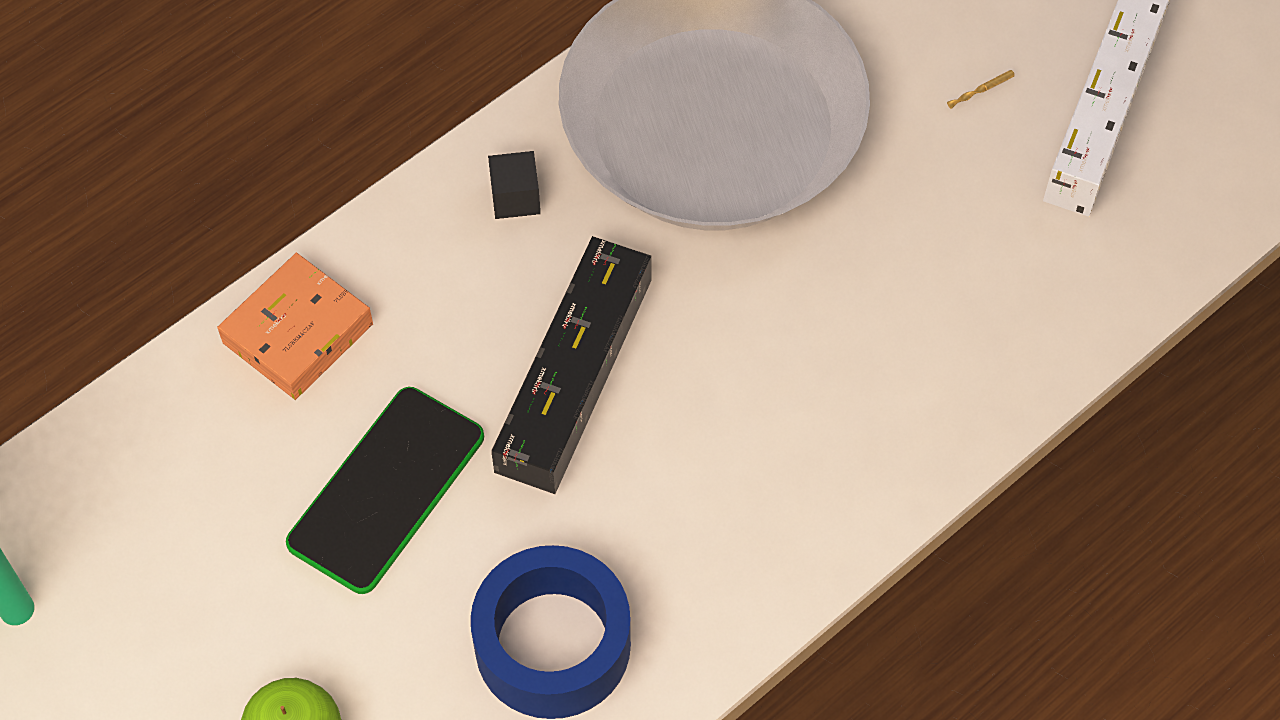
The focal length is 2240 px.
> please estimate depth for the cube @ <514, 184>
Around 5.6 ft
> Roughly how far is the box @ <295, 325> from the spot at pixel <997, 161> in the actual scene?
Around 1.8 ft
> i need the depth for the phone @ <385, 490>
Around 5.3 ft
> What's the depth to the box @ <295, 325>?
Around 5.4 ft
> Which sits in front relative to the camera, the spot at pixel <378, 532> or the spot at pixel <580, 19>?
The spot at pixel <378, 532>
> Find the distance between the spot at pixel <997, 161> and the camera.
Around 5.7 ft
